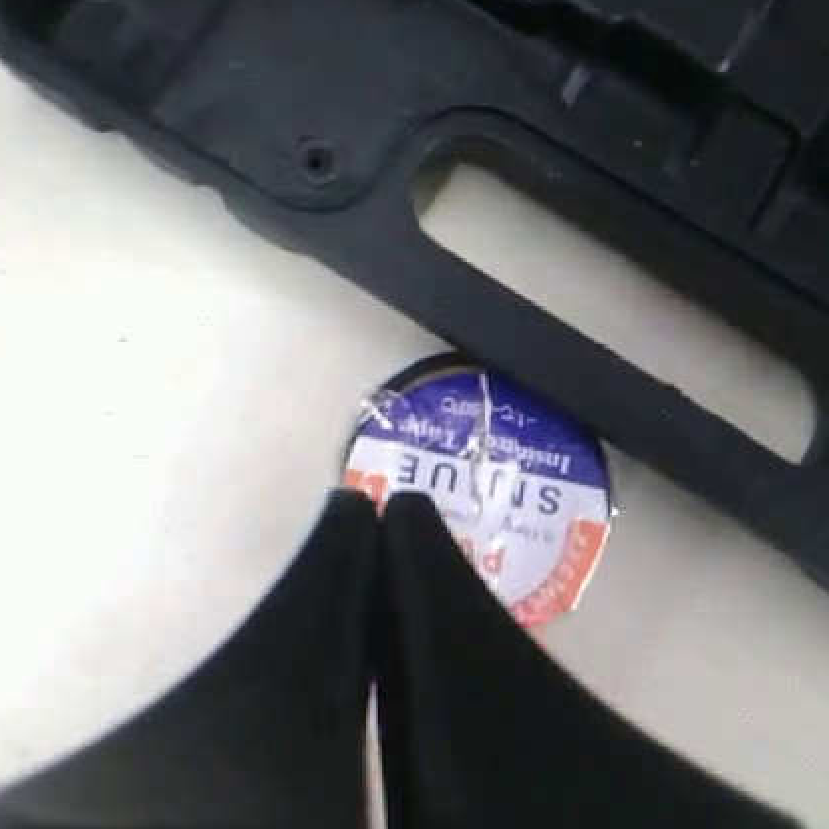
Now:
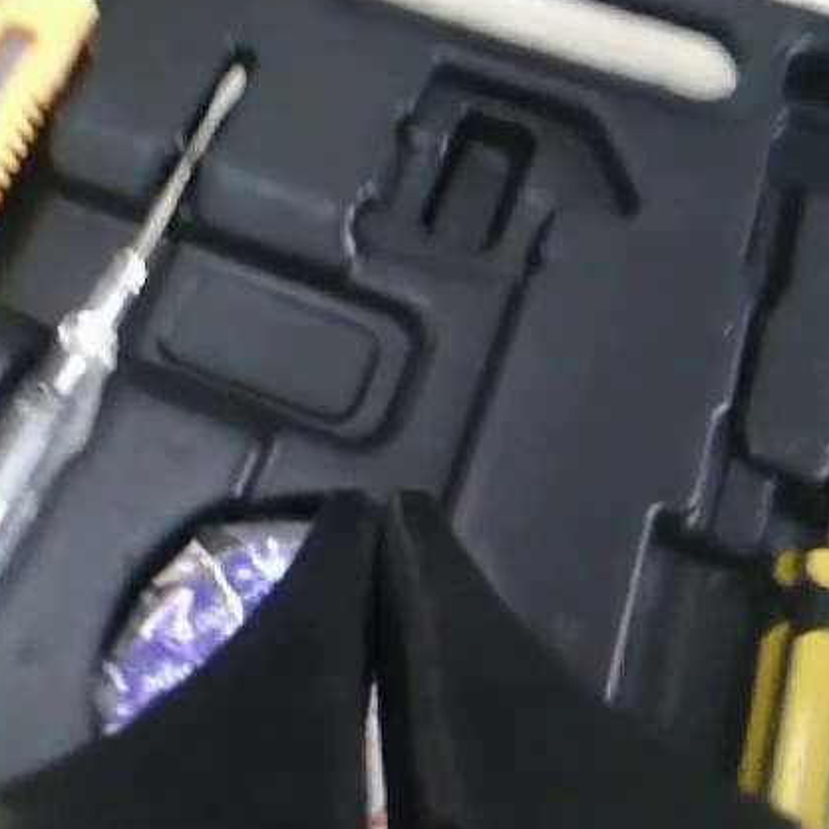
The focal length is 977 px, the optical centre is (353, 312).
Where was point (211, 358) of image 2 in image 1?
out of view
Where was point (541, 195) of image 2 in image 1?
out of view
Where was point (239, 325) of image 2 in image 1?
out of view
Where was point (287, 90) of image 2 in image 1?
out of view
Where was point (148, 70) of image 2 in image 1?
out of view
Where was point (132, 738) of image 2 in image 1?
on the gripper
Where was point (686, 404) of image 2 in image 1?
out of view
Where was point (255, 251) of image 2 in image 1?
out of view
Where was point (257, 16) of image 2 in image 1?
out of view
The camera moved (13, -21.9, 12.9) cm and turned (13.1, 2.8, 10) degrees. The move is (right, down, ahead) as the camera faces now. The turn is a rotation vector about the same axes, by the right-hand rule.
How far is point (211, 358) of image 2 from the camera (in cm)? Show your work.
In image 1: out of view, so can't triangulate
Depth by eye ≈ 17.7 cm
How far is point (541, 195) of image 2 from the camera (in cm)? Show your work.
In image 1: out of view, so can't triangulate
Depth by eye ≈ 19.6 cm
